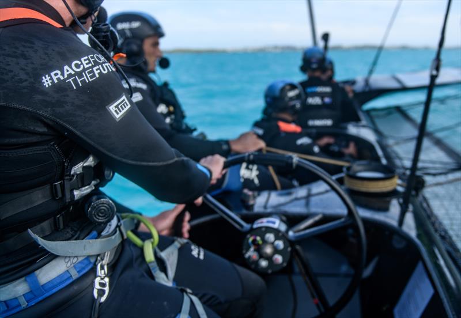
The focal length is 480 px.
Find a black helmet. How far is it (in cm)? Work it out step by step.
Position in the image: (135, 26)
Edges: (109, 22), (164, 32)
Apparent span = √((164 − 109)² + (32 − 22)²) = 56 px
Real span ≈ 30.1 cm
Depth = focal length × real span ÷ apparent span = 480 × 30.1 ÷ 56 = 258.0 cm
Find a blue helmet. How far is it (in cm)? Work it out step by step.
Position in the image: (283, 97)
Edges: (265, 102), (303, 93)
Apparent span = √((303 − 265)² + (102 − 93)²) = 39 px
Real span ≈ 23.1 cm
Depth = focal length × real span ÷ apparent span = 480 × 23.1 ÷ 39 = 284.3 cm
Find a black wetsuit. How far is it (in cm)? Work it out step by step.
Position in the image: (185, 140)
Edges: (126, 73), (290, 187)
Apparent span = √((290 − 126)² + (187 − 73)²) = 200 px
Real span ≈ 93.1 cm
Depth = focal length × real span ÷ apparent span = 480 × 93.1 ÷ 200 = 223.4 cm
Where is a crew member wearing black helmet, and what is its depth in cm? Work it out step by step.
Position in the image: (162, 96)
Edges: (110, 16), (211, 154)
Apparent span = √((211 − 110)² + (154 − 16)²) = 171 px
Real span ≈ 88.0 cm
Depth = focal length × real span ÷ apparent span = 480 × 88.0 ÷ 171 = 247.0 cm
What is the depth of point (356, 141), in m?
3.508
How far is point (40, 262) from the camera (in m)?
1.308
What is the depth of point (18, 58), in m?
1.190
